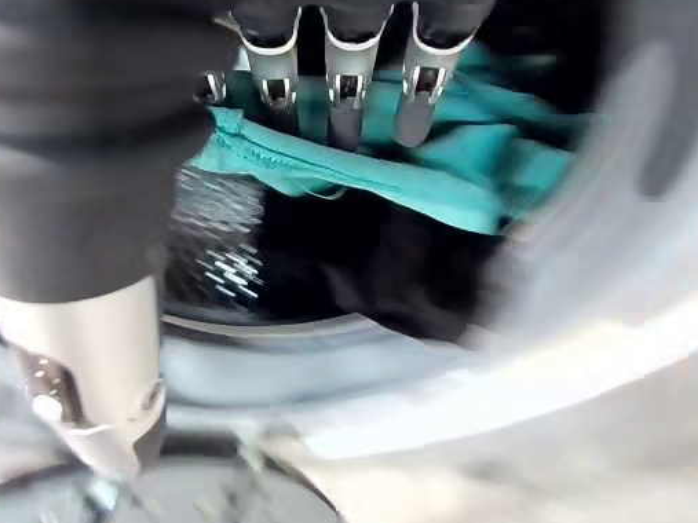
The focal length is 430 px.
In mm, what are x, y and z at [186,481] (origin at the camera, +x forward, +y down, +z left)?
(307, 164, 122)

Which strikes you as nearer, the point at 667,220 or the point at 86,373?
the point at 86,373

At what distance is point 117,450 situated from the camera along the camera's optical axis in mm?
84

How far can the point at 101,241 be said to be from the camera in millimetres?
59

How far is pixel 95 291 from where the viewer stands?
62mm

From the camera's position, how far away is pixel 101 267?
6.1 cm

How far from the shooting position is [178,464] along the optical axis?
1.011 feet

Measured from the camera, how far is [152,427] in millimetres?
87

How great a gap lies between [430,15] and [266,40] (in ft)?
0.144

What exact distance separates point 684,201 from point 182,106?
234 mm

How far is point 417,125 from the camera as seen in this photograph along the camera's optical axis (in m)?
0.159

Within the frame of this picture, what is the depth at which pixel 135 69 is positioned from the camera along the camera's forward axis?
1.98 inches

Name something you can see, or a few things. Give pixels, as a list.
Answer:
- drum (226, 253)

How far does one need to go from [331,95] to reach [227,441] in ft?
0.933

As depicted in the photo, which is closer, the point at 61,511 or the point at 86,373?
the point at 86,373

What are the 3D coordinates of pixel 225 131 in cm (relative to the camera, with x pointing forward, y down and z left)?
(16.4, -4.9, 4.7)

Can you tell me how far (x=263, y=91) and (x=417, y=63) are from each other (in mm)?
50

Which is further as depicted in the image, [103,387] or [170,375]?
[170,375]
